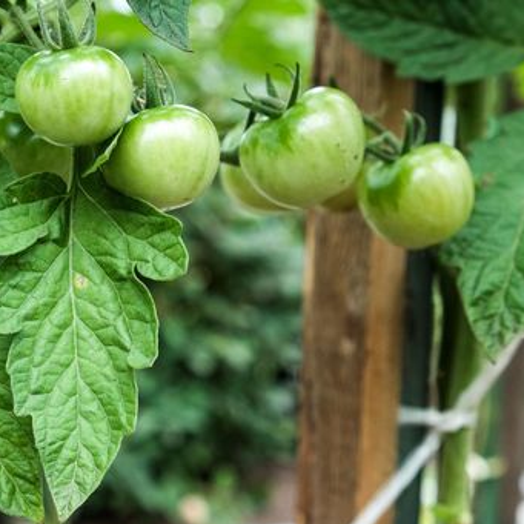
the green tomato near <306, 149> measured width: 5 cm
